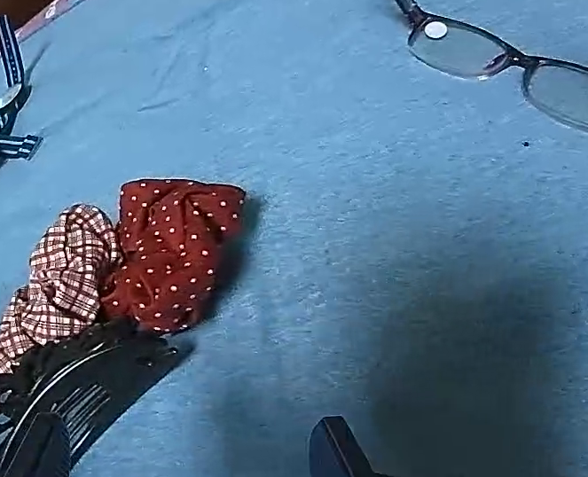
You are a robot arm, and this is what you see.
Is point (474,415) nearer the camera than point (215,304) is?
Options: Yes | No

Yes

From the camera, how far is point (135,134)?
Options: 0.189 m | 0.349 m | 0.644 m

0.349 m

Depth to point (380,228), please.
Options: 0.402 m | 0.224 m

0.224 m

